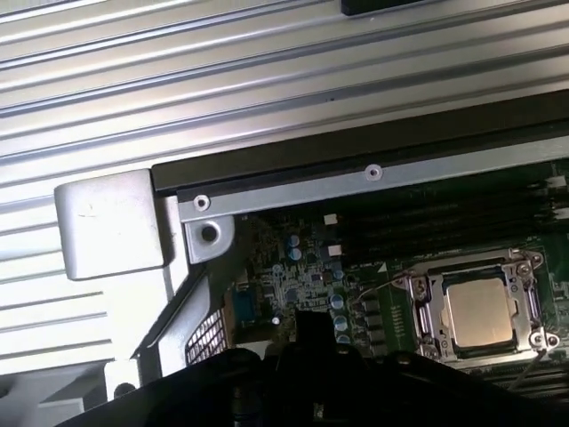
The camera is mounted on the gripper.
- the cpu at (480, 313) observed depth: 0.23 m
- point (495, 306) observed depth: 0.23 m
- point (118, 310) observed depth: 0.11 m
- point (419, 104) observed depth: 0.27 m
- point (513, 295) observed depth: 0.23 m
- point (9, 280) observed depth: 0.29 m
